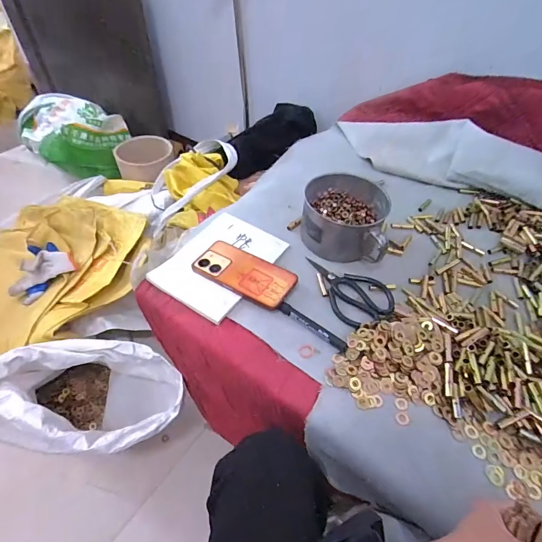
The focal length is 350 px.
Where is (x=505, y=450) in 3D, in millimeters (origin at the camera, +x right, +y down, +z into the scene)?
(283, 216, 428)

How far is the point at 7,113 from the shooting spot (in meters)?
1.756

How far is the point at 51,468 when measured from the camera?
782mm

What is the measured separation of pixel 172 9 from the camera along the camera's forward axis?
47.06 inches

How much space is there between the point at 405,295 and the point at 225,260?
0.298 metres

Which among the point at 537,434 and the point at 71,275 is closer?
the point at 537,434

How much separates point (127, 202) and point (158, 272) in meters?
0.701

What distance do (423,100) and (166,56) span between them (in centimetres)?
95.8

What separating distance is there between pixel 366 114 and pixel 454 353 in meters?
0.655

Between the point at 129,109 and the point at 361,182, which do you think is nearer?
the point at 361,182

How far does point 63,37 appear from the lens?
130.2cm

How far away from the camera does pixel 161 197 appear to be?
1.091 metres

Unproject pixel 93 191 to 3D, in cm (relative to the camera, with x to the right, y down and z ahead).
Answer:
(-63.7, -28.7, 127.2)

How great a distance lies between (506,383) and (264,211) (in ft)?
1.582

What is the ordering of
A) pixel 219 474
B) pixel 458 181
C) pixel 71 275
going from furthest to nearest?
1. pixel 71 275
2. pixel 458 181
3. pixel 219 474

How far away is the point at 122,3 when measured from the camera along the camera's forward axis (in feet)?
3.643

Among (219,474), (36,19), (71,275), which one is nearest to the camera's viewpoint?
(219,474)

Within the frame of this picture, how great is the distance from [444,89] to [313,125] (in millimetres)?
351

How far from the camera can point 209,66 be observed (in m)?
1.273

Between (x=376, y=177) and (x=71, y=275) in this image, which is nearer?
(x=376, y=177)

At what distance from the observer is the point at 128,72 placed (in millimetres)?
1266

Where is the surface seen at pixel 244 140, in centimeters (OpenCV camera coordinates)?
(-7.8, -38.5, 104.1)

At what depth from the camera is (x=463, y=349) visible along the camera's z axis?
0.485 m
